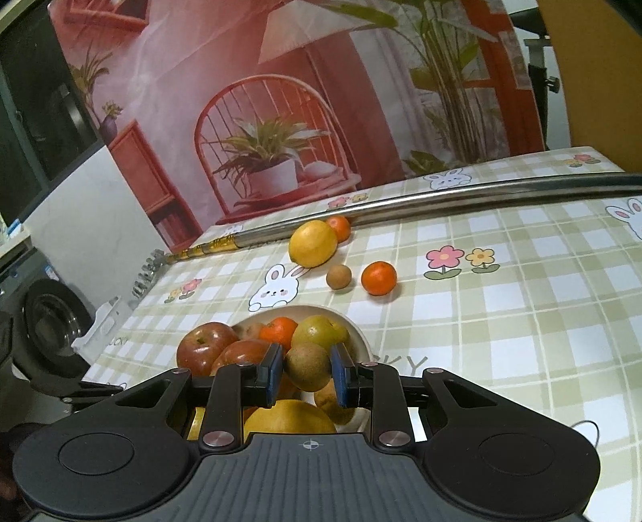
**Give an estimate of the distance between the small brown fruit at (307, 365) and the spot at (105, 227). No need to be exact.**
Roughly 156cm in a straight line.

**From the camera's point of view, is the spot at (100, 76) or the small brown fruit at (307, 365) farther away?**
The spot at (100, 76) is further away.

**how much further back is the spot at (105, 227) compared to the spot at (450, 57)
No need to be exact.**
Just about 79cm.

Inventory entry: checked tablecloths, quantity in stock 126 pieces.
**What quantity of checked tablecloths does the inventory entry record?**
The entry records 126 pieces.

**Which is the closer of the two, the spot at (515, 131) or the spot at (183, 231)?**
The spot at (515, 131).

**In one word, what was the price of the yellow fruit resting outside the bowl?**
Unknown

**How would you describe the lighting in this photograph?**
Bright and fairly even

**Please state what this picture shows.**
A black gripper is positioned before a bowl of assorted fruit on a checked tablecloth decorated with rabbits and flowers, with more fruit lying beyond the bowl and a mural of a room behind.

